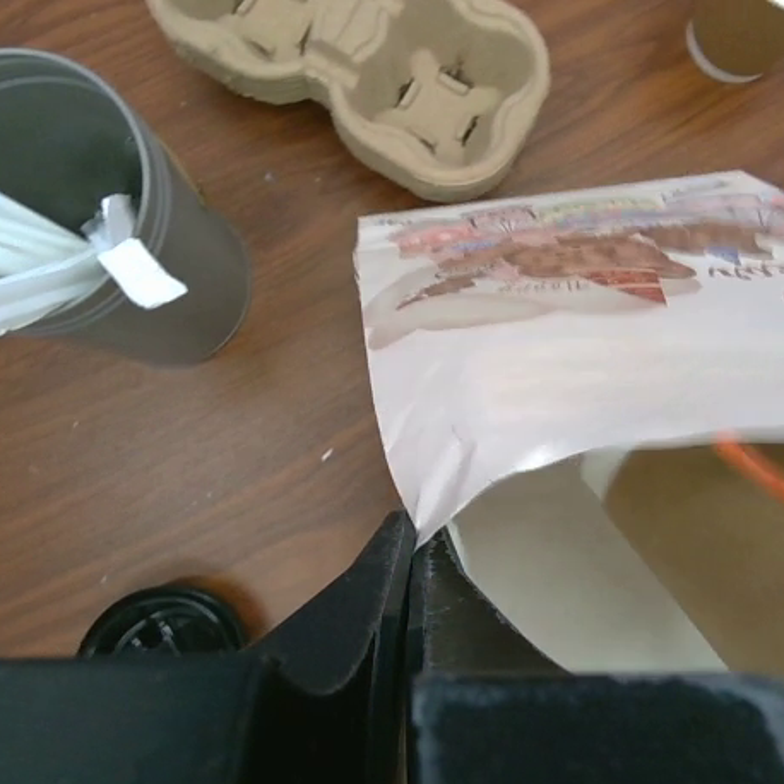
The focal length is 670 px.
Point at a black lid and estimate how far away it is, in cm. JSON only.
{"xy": [172, 620], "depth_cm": 37.4}
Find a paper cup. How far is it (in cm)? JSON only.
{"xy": [738, 38], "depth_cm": 37.6}
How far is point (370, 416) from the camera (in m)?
0.405
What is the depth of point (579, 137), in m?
0.418
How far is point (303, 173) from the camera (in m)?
0.408
